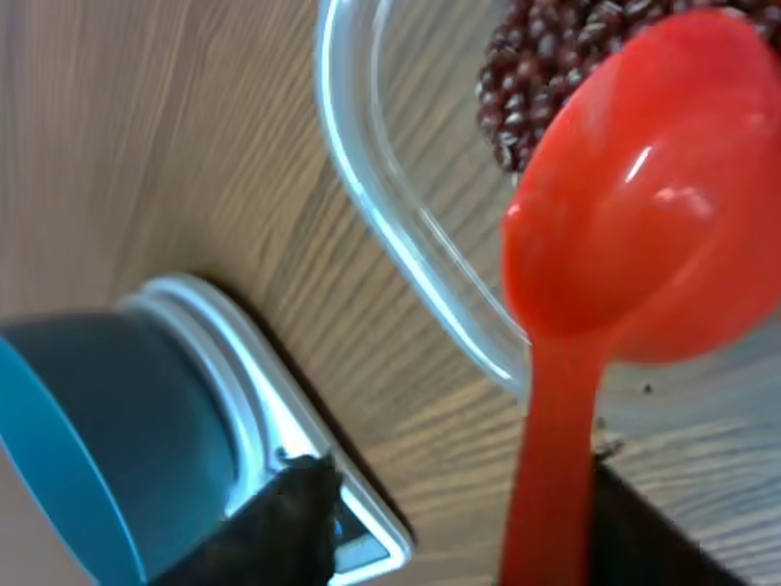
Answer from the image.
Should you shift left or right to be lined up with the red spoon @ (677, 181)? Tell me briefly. I'm going with right.
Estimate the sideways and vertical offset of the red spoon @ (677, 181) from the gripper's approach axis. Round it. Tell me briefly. Go 0.04 metres to the right and 0.05 metres up.
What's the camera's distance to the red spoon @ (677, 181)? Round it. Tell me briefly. The depth is 0.09 metres.
